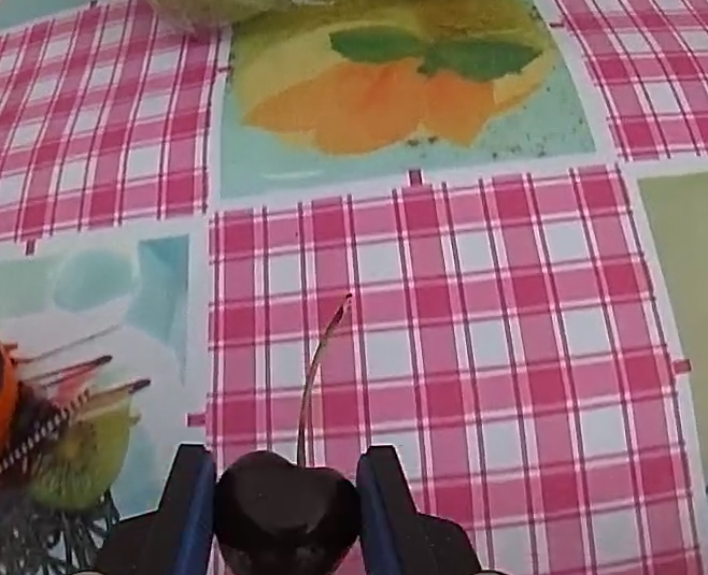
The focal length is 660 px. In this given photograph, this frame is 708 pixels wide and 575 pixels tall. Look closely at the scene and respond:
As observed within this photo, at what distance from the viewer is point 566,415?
157 mm

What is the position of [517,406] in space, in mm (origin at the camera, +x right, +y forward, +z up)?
(41, 160, -29)

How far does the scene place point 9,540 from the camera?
6.24 inches

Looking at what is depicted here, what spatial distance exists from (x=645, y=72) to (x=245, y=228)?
0.141 m

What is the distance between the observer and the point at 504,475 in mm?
154

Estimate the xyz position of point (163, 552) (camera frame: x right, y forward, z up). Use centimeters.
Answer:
(-2.6, 8.5, -3.8)

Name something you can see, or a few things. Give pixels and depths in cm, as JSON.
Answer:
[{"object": "dark cherry", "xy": [288, 534], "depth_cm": 10.9}]

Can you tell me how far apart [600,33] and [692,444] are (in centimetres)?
14.0

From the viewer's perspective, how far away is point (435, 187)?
18.8 cm

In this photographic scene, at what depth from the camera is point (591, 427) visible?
15.5 cm

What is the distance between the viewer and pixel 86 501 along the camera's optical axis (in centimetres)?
16.2

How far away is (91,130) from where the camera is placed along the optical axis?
8.53 inches

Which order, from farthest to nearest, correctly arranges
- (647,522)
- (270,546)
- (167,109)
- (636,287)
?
(167,109) → (636,287) → (647,522) → (270,546)

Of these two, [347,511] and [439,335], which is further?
[439,335]

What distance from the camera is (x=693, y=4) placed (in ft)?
0.700

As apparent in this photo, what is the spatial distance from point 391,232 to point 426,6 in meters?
0.096

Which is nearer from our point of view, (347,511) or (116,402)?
(347,511)

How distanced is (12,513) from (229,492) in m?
0.093
